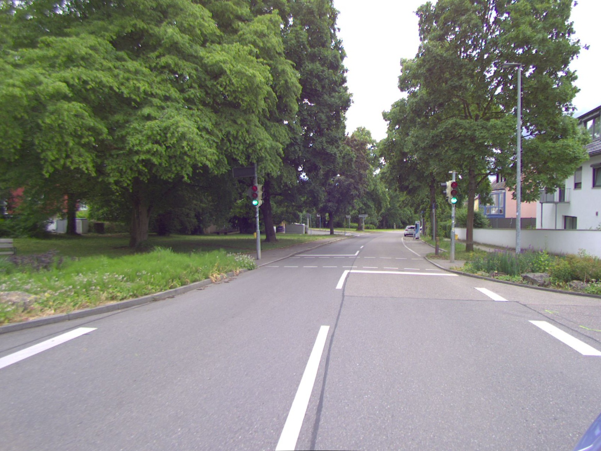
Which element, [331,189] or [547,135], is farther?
[331,189]

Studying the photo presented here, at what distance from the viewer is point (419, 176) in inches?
1257

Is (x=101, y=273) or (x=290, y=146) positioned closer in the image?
(x=101, y=273)

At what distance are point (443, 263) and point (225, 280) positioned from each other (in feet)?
26.3

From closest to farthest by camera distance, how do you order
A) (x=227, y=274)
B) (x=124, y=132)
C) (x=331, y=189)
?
1. (x=227, y=274)
2. (x=124, y=132)
3. (x=331, y=189)

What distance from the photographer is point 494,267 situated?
10.5m

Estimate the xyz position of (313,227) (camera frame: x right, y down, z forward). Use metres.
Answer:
(2.46, 0.41, 69.56)

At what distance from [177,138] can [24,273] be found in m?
4.98

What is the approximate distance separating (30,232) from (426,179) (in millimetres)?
29140

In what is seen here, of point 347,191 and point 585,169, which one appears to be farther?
point 347,191

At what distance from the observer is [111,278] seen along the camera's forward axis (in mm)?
6763

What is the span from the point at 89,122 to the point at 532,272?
12.0 m

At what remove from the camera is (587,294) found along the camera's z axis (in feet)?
24.3

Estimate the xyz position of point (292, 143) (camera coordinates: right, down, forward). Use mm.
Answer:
(-424, -4155, 19607)

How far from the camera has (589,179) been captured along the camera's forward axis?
21.6 meters

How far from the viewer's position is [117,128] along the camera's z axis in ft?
37.5

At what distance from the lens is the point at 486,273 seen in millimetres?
10153

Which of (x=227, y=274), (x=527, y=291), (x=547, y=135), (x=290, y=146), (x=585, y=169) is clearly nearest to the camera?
(x=527, y=291)

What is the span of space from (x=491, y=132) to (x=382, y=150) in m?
16.7

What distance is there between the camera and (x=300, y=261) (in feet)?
48.8

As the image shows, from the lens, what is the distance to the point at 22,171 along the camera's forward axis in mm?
11794

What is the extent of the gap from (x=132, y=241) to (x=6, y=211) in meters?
12.4

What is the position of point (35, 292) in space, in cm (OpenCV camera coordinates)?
(-403, 98, 592)
